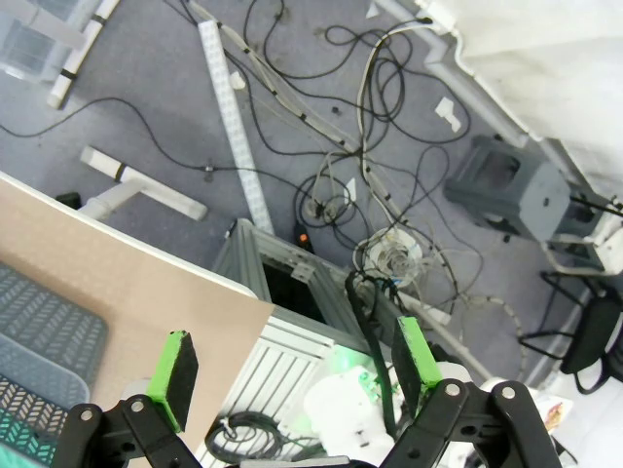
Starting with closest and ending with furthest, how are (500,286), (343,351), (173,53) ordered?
(343,351) < (173,53) < (500,286)

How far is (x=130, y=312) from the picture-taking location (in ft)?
1.325

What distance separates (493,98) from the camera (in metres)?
1.265

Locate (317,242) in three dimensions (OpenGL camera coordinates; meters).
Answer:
(0.025, 0.011, -1.390)

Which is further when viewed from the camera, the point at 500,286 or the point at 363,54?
the point at 500,286

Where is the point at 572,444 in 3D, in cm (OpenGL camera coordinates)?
(160.5, -122.0, -148.2)

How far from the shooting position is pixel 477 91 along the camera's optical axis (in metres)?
1.285

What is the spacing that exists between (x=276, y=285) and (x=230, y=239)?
232mm

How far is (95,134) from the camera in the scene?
106.7 cm

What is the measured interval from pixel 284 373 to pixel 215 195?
2.572 ft

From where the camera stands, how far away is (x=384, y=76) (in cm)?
124.0

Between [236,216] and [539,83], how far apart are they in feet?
3.957

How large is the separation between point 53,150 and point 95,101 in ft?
0.816

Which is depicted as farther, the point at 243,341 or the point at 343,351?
the point at 343,351

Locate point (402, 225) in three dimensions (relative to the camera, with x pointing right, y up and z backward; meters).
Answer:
(0.381, 0.081, -1.452)

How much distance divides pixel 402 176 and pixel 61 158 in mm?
1335

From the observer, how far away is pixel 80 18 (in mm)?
834

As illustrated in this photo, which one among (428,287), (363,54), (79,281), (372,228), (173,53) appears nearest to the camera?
(79,281)

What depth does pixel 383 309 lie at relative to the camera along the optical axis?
3.849 feet

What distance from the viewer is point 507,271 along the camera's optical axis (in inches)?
66.72

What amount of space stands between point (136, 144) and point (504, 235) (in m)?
1.700

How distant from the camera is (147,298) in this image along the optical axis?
1.325 feet

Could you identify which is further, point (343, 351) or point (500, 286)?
point (500, 286)
